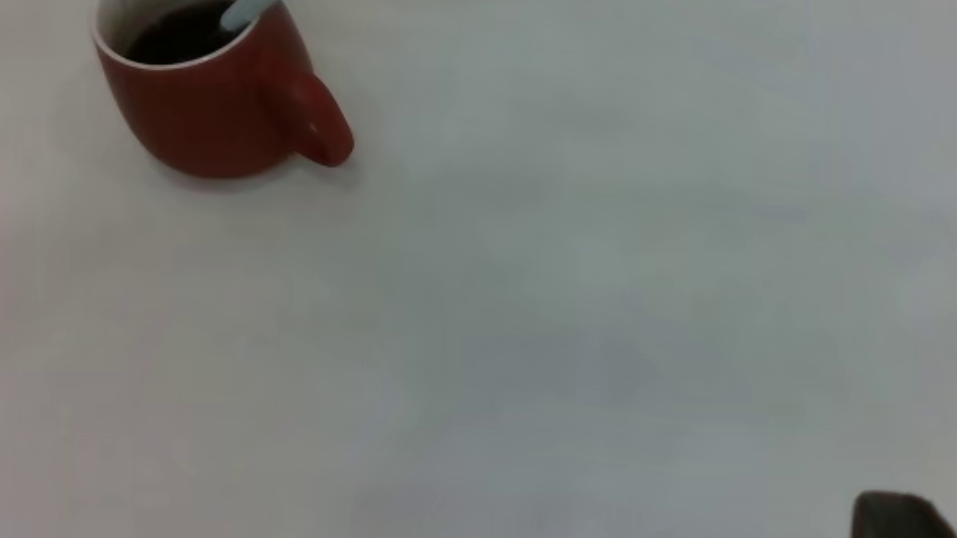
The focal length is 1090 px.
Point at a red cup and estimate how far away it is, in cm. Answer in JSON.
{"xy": [225, 114], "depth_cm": 53.0}
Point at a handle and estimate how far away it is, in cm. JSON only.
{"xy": [301, 101], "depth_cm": 53.1}
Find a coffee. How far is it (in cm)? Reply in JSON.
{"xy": [186, 35], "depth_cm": 56.0}
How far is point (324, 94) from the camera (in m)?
0.539
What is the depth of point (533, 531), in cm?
49.2
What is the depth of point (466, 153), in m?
0.589
